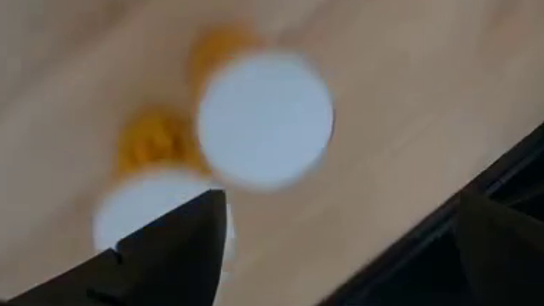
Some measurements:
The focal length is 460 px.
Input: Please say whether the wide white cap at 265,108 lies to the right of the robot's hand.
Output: Nope.
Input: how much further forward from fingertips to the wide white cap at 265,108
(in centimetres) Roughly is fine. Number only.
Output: 3
